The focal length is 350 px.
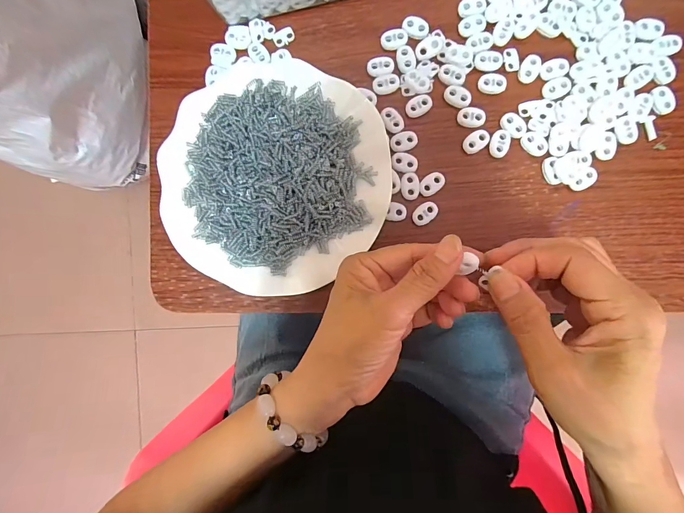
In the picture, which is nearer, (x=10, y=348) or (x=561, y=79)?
(x=561, y=79)

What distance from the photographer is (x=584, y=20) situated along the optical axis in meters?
0.28

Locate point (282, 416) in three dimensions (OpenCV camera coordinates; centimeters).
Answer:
(-3.6, 9.6, 21.1)

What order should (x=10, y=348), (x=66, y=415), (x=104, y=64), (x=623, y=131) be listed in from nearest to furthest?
(x=623, y=131) → (x=104, y=64) → (x=10, y=348) → (x=66, y=415)

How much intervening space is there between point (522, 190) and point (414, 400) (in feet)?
0.83

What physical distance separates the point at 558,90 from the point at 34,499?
1.91 m

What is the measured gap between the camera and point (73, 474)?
138.6 cm

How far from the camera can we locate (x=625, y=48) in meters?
0.28

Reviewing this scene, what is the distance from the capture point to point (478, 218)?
298 millimetres

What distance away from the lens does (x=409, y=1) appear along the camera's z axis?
0.997 feet

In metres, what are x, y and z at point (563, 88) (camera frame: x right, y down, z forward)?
(0.182, -0.138, 0.287)

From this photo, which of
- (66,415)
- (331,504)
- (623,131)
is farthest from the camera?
(66,415)

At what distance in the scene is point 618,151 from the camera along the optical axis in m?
0.29

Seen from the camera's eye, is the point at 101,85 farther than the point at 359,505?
Yes

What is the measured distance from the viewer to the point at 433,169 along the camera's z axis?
0.974 feet

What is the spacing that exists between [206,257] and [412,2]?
0.28 meters

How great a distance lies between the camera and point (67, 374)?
1440 millimetres

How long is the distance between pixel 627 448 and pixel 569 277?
90 mm

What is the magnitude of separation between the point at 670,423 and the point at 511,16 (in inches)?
40.34

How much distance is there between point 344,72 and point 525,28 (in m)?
0.15

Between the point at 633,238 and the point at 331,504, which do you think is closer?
the point at 633,238

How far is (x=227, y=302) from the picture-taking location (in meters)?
0.31

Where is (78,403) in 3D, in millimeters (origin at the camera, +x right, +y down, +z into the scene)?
(-1077, 602, 1431)
